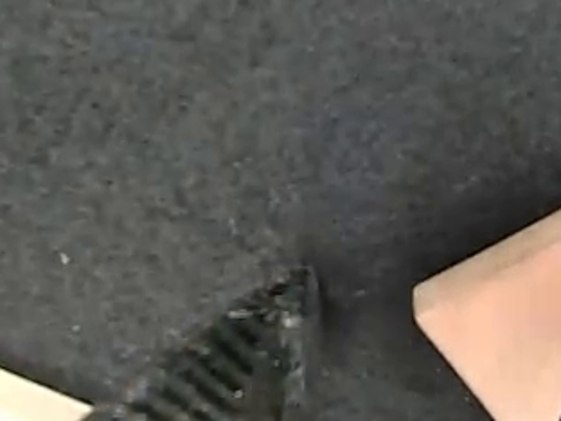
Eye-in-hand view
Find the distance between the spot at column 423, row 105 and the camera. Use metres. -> 0.108
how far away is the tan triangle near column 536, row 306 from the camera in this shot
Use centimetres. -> 10.6
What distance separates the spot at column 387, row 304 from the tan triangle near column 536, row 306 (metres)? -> 0.025
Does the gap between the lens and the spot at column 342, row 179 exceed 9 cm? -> Yes.
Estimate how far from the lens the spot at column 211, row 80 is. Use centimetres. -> 11.0
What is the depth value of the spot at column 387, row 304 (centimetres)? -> 12.3
